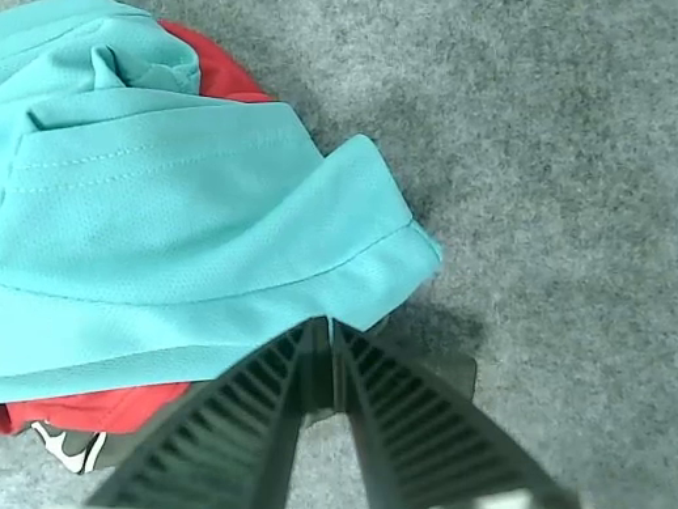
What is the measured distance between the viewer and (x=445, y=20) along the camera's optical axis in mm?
247

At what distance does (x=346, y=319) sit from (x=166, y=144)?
8.1cm

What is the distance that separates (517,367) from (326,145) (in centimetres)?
12.9

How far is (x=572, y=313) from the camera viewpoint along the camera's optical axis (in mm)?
255

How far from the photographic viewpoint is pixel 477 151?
25.1 centimetres

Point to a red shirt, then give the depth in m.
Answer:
(216, 66), 0.231 m

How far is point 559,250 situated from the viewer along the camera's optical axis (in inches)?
9.94

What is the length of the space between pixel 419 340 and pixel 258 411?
0.560 ft

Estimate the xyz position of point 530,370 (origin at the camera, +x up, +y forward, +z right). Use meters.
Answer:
(-0.051, 0.260, 0.085)

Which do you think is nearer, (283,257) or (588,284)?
(283,257)

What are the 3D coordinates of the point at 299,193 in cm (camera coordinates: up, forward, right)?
(2.1, 20.0, -1.4)

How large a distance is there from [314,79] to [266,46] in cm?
2.5

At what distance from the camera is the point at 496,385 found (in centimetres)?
26.3

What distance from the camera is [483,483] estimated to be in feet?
0.271

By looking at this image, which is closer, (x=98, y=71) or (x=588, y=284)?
(x=98, y=71)

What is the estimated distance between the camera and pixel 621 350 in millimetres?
255

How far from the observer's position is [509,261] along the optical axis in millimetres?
255
